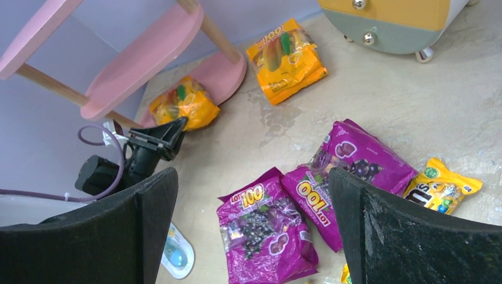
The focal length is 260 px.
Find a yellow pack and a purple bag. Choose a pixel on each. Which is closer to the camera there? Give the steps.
Yellow pack: at (286, 64), depth ≈ 51.8 cm
Purple bag: at (270, 254), depth ≈ 38.4 cm
Compare the depths: 38.4 < 51.8
Closer to the camera: purple bag
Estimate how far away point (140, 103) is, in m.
0.919
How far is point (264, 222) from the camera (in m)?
0.414
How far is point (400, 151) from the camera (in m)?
0.394
